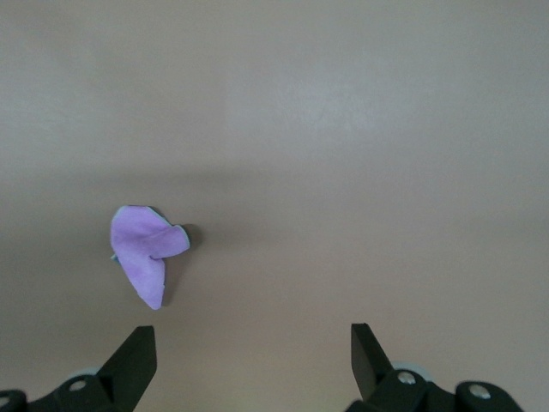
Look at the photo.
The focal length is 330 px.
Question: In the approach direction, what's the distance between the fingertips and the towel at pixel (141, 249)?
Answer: around 38.8cm

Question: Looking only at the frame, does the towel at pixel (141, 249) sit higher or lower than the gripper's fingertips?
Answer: higher

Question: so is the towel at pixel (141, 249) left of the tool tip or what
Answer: yes

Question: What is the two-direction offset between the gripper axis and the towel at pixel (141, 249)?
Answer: left: 21.2cm, down: 5.6cm

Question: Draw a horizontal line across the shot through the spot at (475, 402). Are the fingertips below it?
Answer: no

